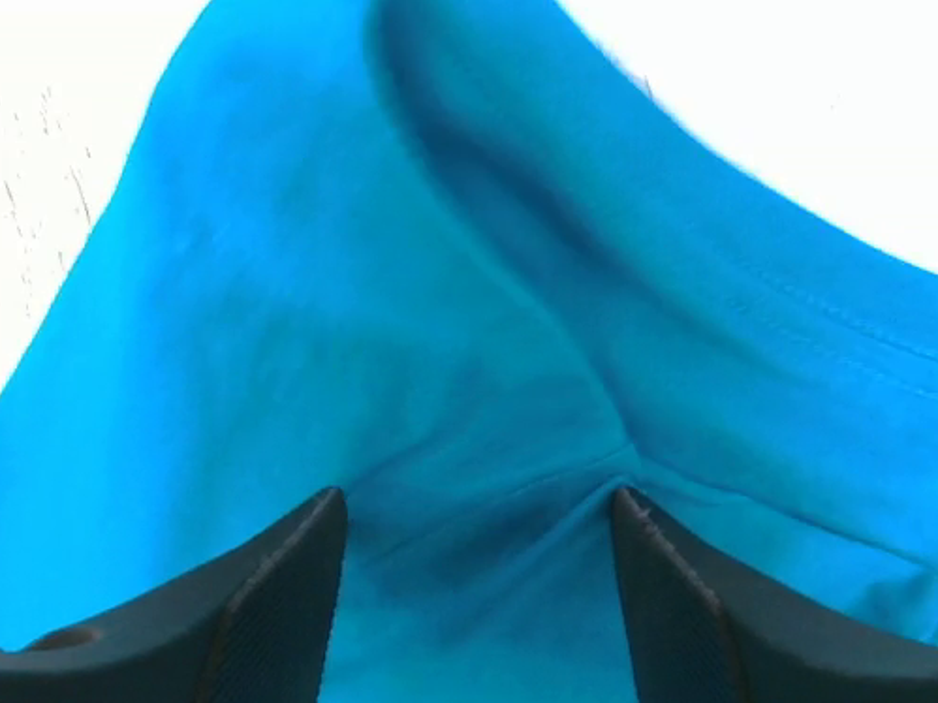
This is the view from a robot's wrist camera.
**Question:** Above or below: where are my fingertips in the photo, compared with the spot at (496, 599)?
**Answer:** Above

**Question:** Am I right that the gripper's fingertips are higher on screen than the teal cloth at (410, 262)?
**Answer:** No

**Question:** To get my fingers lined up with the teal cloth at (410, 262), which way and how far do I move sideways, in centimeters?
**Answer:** Left 1.3 cm

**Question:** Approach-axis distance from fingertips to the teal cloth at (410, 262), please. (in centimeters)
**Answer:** 3.1 cm

